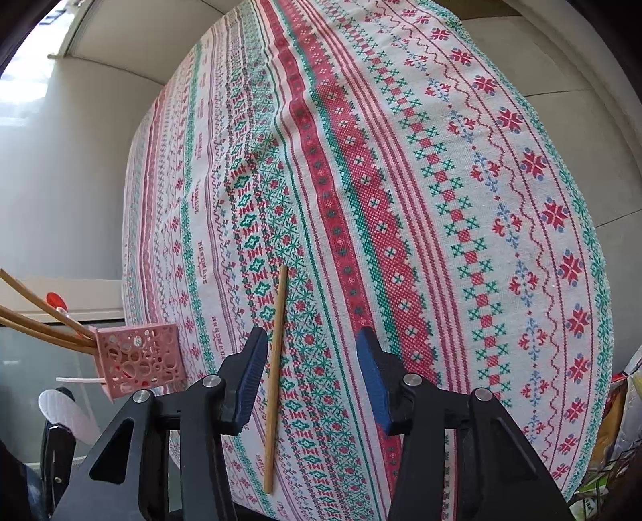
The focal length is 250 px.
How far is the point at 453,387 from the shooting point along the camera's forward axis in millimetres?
107

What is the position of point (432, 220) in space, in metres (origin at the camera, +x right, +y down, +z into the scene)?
(0.061, -0.026, 0.115)

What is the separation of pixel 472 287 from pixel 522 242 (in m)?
0.04

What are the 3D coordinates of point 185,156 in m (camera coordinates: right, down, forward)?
(-0.160, -0.142, 0.255)

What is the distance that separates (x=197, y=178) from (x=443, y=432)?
0.930 ft

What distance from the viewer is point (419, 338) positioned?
0.392 ft

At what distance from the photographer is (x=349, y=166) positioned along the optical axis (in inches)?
5.50

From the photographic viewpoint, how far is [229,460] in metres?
0.21

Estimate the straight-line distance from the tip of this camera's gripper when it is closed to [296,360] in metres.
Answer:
0.04

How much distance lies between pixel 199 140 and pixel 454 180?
268mm

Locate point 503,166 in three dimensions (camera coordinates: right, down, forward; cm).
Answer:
(9.9, -5.4, 9.1)

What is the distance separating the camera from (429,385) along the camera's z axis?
0.07 m

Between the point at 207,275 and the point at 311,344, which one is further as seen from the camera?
the point at 207,275

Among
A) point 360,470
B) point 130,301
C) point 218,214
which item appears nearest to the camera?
point 360,470

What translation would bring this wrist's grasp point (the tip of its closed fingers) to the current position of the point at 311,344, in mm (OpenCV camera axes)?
(-3, 11, 23)

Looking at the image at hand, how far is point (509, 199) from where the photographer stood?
0.09 m

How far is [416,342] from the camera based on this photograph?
12.0cm

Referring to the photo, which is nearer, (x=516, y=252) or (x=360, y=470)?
(x=516, y=252)

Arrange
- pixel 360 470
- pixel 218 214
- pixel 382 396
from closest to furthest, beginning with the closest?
1. pixel 382 396
2. pixel 360 470
3. pixel 218 214

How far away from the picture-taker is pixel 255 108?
18.9 centimetres

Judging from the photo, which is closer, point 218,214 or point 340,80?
point 340,80

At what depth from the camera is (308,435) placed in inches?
6.12

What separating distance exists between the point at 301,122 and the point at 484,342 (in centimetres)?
18.2

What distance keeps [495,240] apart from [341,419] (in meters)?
0.14

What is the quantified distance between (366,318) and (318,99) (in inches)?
5.97

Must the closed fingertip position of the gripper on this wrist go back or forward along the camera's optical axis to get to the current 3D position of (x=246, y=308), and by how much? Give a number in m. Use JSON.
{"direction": "forward", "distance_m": 0.055}

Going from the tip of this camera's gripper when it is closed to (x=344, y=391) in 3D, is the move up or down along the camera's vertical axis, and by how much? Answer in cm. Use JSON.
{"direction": "down", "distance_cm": 4.0}
